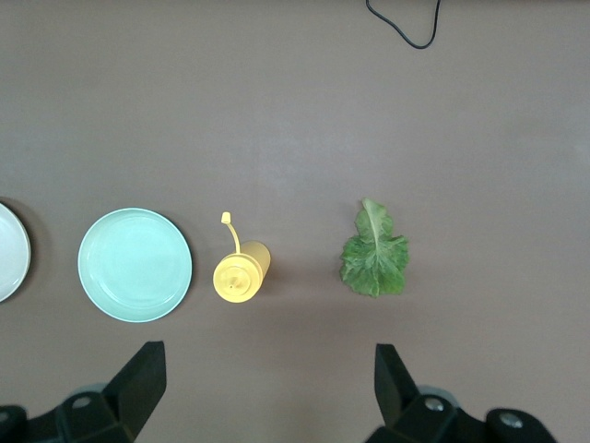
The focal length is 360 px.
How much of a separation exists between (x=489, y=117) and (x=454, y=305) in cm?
32.7

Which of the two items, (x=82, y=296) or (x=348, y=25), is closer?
(x=348, y=25)

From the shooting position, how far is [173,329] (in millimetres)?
640

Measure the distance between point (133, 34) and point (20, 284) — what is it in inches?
19.23

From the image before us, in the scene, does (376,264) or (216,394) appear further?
(216,394)

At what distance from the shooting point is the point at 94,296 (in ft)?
2.020

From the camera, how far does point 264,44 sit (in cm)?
60.2

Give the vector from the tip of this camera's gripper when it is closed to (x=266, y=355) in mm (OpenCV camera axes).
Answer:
(-44, 178, 474)

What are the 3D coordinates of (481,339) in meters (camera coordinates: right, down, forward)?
(0.326, 0.205, 0.626)

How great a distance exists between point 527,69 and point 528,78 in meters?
0.015

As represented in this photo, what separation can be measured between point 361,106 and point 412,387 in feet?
1.819

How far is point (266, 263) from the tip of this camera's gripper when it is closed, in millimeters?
400

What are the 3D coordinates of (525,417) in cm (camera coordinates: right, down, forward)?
(6.1, 5.2, 9.5)

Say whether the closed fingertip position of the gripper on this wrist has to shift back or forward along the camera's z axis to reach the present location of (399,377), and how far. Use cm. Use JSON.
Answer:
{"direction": "back", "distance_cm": 4.4}

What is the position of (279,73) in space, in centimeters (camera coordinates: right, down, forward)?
(-3.0, -25.4, 60.4)

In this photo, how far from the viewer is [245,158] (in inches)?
24.24

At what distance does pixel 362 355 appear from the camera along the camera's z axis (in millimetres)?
634

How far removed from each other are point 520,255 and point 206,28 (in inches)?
26.25

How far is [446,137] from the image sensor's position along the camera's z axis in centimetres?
60.5

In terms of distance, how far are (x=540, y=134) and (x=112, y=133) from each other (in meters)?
0.737

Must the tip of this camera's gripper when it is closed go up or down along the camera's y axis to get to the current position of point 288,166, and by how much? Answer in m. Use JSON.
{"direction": "up", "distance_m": 0.157}

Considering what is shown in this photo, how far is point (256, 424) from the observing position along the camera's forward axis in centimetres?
64.7

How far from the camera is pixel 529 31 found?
23.20 inches

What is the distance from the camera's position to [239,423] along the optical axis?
2.127 feet
